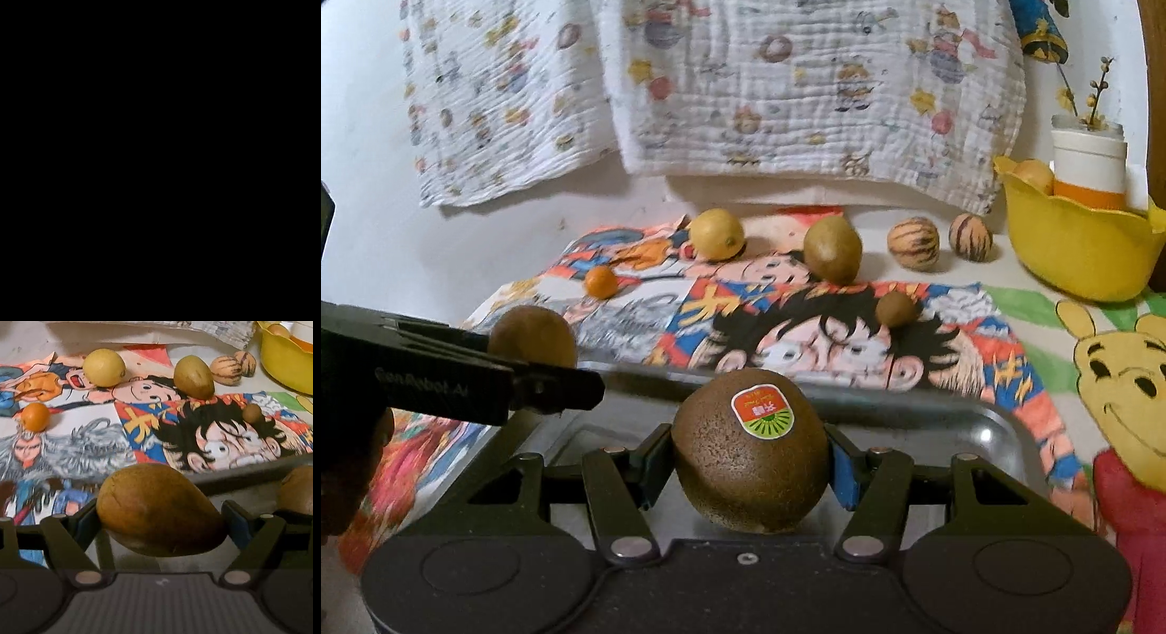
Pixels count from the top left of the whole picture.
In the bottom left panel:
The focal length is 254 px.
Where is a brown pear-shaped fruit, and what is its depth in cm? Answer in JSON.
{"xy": [157, 506], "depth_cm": 11.7}
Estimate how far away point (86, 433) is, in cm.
27.1
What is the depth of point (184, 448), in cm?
28.2
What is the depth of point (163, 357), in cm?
45.2
